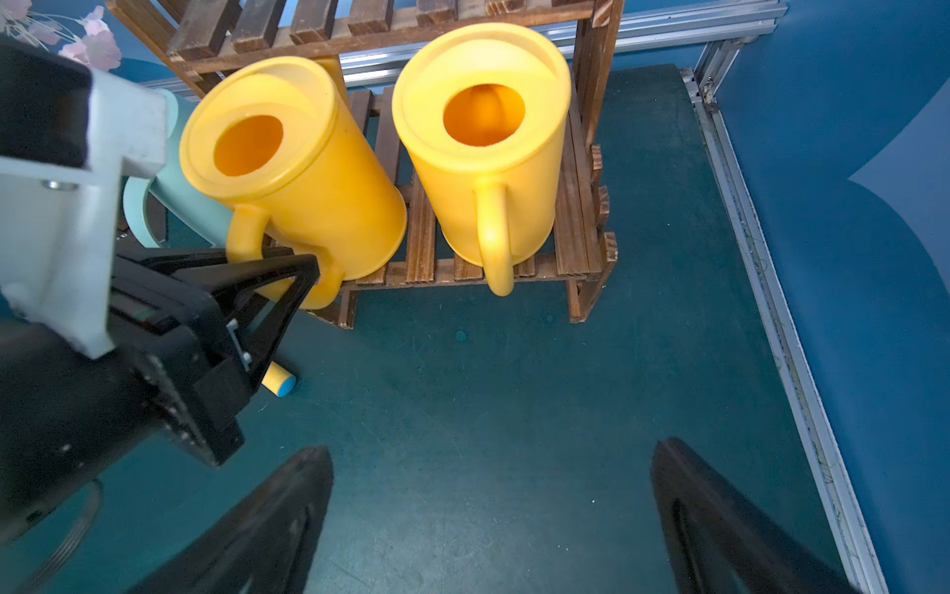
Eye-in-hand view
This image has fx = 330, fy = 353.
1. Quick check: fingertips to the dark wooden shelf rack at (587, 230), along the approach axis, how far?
Roughly 0.194 m.
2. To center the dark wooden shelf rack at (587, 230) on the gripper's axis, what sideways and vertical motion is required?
Right by 0.083 m; up by 0.007 m.
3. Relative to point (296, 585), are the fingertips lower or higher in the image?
Higher.
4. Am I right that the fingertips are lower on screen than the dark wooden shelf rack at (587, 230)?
Yes.
